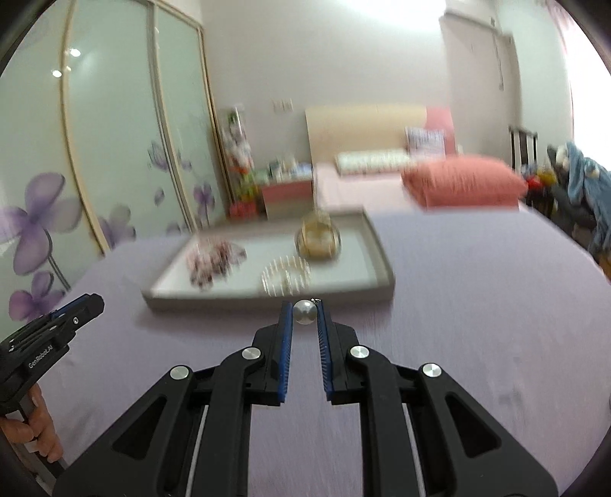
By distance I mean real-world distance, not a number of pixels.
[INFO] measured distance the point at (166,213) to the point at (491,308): 1597 millimetres
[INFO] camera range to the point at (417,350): 192 millimetres
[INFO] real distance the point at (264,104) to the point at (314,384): 2300 millimetres
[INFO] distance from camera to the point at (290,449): 130 millimetres
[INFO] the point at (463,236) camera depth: 346 millimetres
